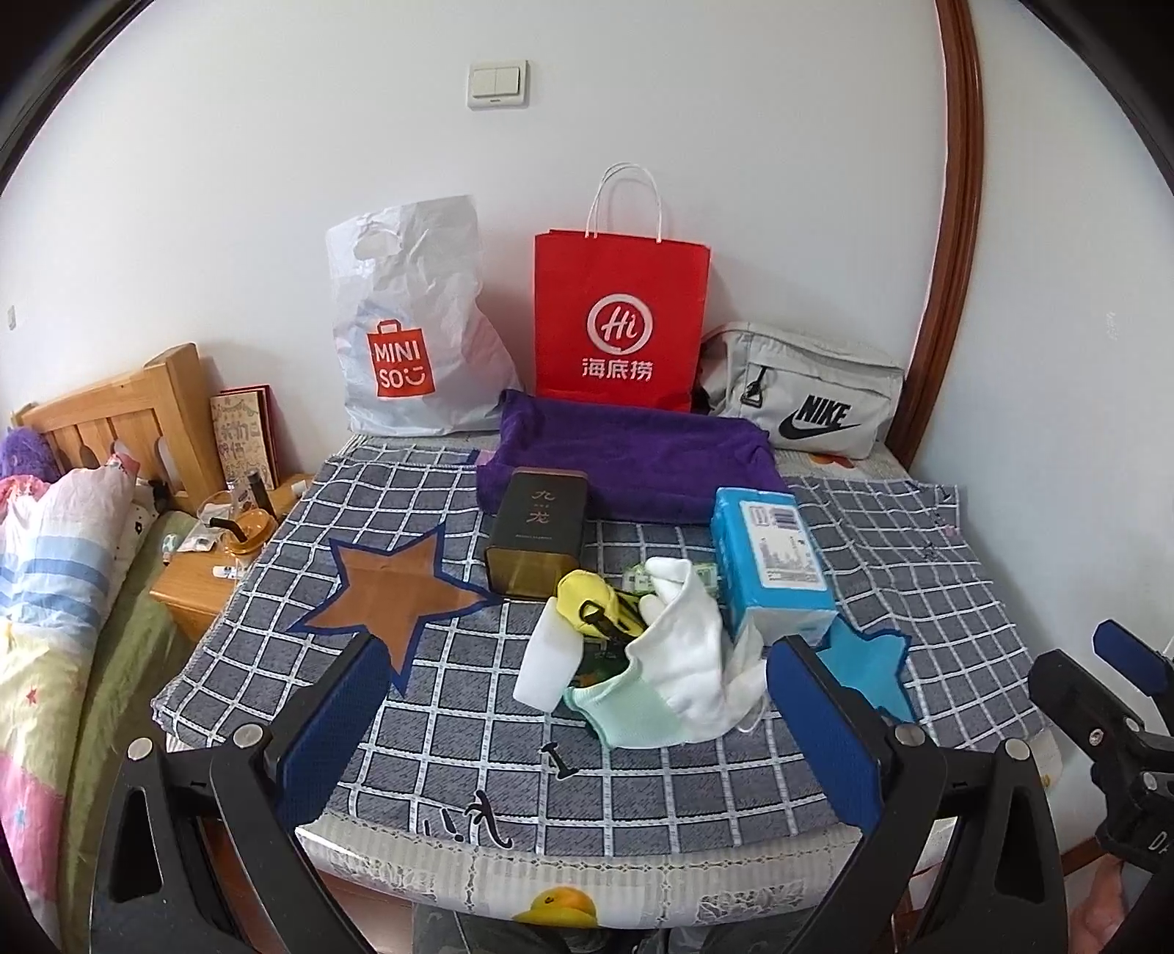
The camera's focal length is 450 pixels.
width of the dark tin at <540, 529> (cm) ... 7.8
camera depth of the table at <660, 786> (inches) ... 10.7
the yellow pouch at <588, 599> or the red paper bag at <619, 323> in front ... yellow pouch
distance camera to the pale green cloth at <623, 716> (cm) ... 27.4
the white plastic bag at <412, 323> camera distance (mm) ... 479
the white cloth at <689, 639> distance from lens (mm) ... 294
